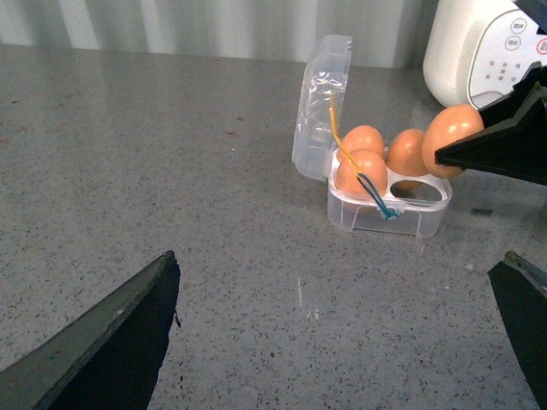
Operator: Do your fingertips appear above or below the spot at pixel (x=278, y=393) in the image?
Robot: Above.
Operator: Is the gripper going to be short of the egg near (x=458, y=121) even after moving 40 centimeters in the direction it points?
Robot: No.
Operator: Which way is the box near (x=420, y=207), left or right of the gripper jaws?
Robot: right
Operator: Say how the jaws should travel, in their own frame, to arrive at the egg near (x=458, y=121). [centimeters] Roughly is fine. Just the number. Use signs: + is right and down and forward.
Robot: 11, 3, 18
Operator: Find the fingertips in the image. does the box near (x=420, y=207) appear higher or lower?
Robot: Higher.
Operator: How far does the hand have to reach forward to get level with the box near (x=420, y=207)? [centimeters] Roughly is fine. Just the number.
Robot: 18
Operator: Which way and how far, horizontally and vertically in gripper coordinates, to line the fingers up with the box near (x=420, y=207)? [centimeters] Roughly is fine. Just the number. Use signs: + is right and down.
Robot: 9, 10
